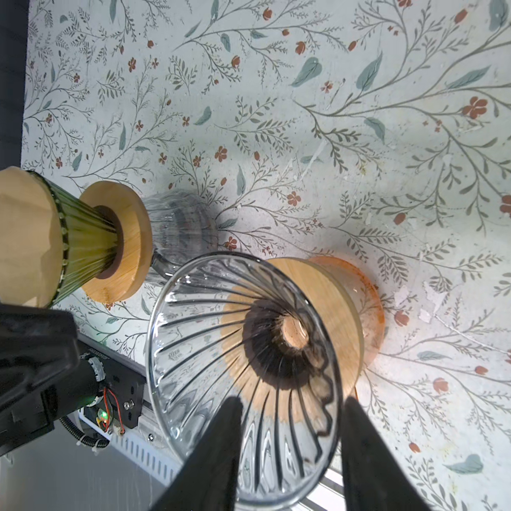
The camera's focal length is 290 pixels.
Supposing the image were spun a quarter turn twice, would the amber carafe at pixel (375, 305) lie to the left or right of the green dripper at pixel (87, 239)?
Left.
Camera's-eye view: which sideways move, left or right, would risk hitting the green dripper at pixel (87, 239)?
Left.
